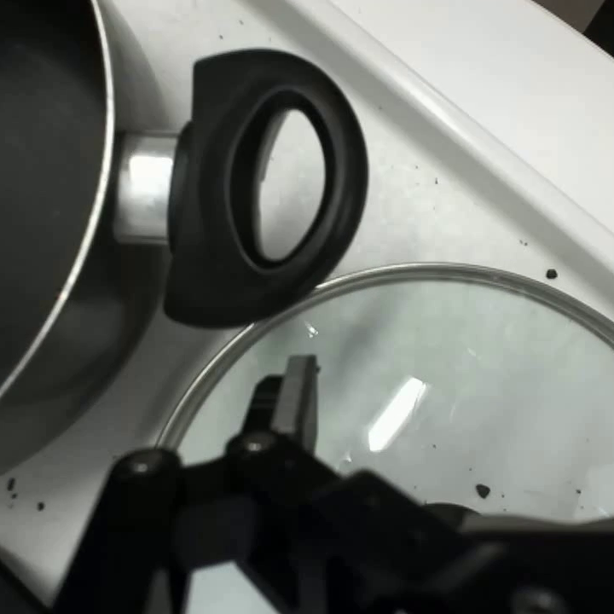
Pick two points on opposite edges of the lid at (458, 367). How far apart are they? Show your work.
Physical size ≈ 10.3 cm
Edges: (436, 501), (475, 266)
Size in the image = sqrt((475 - 436)^2 + (501 - 266)^2) = 238 px
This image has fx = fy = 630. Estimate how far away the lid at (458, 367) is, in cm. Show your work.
Distance = focal length * physical size / size in the image = 630 * 10.3 / 238 = 27.3 cm
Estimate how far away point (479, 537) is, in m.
0.093
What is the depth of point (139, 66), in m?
0.215
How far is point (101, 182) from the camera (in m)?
0.179
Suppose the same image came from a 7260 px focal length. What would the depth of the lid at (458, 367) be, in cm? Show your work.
Distance = focal length * physical size / size in the image = 7260 * 10.3 / 238 = 314.2 cm
